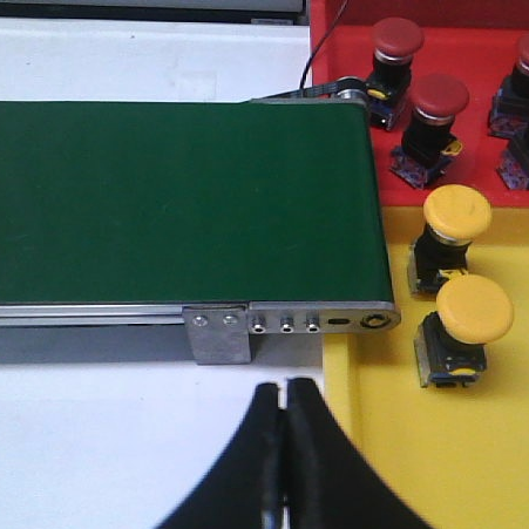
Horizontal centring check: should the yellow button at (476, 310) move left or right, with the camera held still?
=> Left
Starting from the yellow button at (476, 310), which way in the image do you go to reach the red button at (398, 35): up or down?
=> Up
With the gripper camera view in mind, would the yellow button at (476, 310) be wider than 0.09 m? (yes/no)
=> No
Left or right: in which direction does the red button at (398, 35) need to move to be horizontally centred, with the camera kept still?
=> Left
